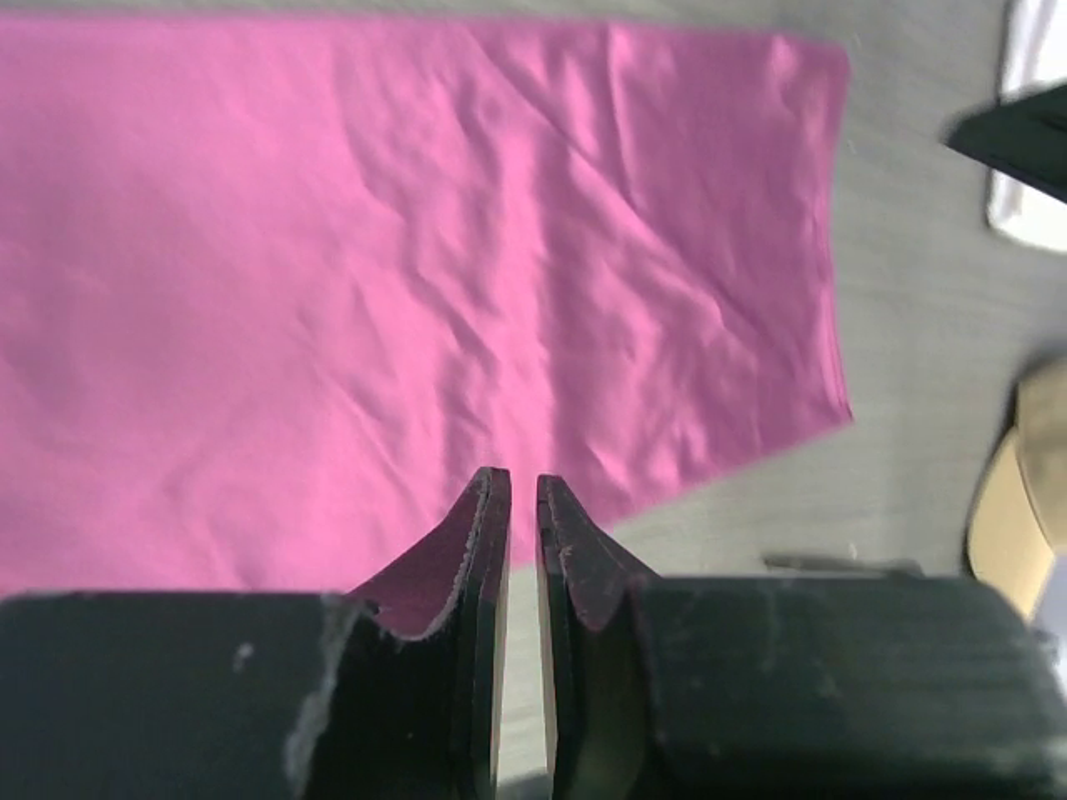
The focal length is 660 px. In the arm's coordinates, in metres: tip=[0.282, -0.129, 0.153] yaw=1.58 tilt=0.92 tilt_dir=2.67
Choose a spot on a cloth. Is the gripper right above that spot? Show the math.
Cloth: at (330, 265)
Spot straight below the gripper: (346, 420)
Gap right in the picture ≈ -0.005 m
Gap up in the picture ≈ 0.061 m
Picture right, in the arm's axes = (cos(yaw), sin(yaw)) = (cos(1.58), sin(1.58)) = (-0.009, 1.000)
Picture up, in the arm's axes = (-sin(yaw), cos(yaw)) = (-1.000, -0.009)
Move = gap right * picture right + gap up * picture up = -0.005 * (-0.009, 1.000) + 0.061 * (-1.000, -0.009) = (-0.061, -0.006) m
New position = tip + move = (0.282, -0.129) + (-0.061, -0.006) = (0.221, -0.135) m
Length of the move = sqrt((-0.061)^2 + (-0.006)^2) = 0.061 m
Lined up (within 0.02 m)? 0.061 >= 0.02, so no
